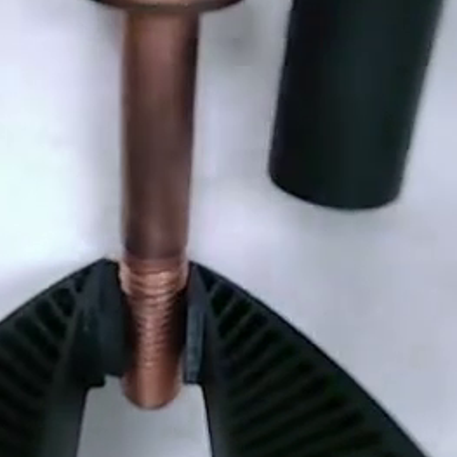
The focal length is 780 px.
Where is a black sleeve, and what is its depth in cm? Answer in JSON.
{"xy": [360, 58], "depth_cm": 9.1}
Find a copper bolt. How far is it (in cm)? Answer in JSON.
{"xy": [158, 108], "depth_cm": 9.9}
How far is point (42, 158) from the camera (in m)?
0.114
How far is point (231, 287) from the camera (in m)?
0.118
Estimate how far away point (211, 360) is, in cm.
10.8
